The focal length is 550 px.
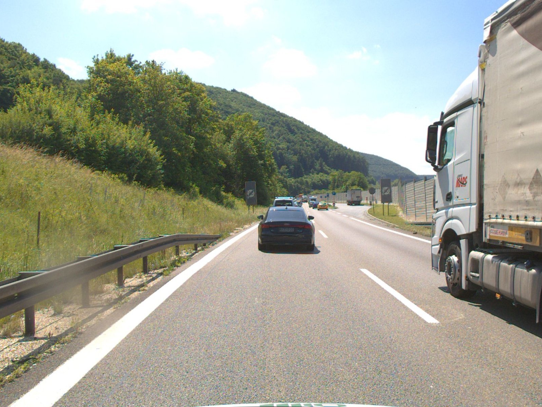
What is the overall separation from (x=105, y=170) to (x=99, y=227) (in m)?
21.5

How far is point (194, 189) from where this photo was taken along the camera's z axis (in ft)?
177

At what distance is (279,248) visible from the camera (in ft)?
61.0

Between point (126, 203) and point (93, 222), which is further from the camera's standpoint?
point (126, 203)

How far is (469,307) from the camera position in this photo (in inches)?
325

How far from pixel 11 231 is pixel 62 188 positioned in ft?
24.2

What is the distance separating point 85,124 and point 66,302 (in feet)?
118

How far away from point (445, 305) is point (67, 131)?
1310 inches

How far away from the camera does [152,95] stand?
52775mm

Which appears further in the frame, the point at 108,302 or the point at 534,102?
the point at 108,302

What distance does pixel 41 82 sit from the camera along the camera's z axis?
39672mm

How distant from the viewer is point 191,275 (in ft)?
38.4

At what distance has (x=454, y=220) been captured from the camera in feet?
30.8

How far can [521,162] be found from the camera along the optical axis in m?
6.87

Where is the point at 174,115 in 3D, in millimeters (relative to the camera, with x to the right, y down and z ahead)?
(-9200, -7925, 52017)

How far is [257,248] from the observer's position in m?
18.6

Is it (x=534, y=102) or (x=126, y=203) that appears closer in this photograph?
(x=534, y=102)

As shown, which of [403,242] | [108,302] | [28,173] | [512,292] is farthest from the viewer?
[403,242]

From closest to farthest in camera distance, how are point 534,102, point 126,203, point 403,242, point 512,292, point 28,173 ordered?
point 534,102, point 512,292, point 28,173, point 403,242, point 126,203

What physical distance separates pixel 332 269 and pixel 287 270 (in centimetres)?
112

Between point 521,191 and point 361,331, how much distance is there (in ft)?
8.63

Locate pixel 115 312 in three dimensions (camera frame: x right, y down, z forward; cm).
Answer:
(-220, 147, 778)

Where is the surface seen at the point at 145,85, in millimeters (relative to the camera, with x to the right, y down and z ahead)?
(-12140, -10881, 52906)
